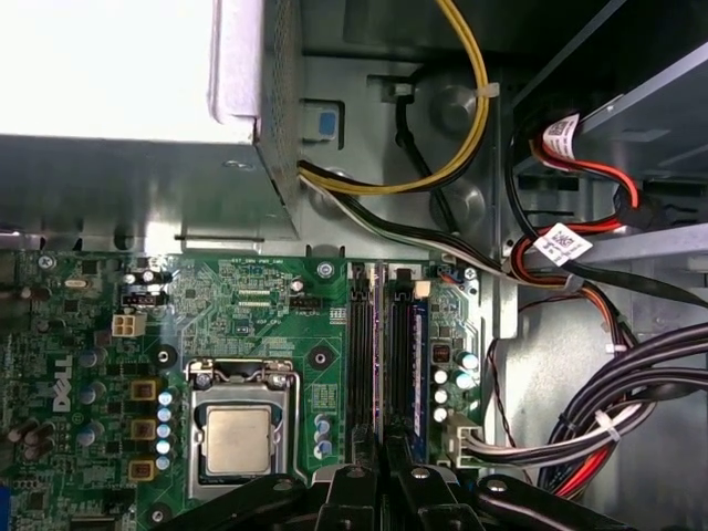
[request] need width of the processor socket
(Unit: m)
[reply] Maybe 0.030 metres.
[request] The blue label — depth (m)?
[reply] It's 0.202 metres away.
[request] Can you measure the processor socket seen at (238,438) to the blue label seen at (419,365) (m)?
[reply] Roughly 0.092 metres in a straight line.
